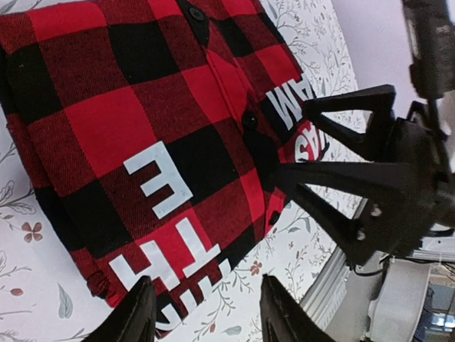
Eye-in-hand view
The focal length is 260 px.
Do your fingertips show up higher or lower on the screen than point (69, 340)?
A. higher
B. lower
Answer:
A
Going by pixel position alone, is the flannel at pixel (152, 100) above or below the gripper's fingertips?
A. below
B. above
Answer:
B
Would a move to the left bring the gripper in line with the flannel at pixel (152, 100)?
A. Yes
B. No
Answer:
A
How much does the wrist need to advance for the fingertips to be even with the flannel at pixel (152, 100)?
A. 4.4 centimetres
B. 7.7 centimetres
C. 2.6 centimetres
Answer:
B
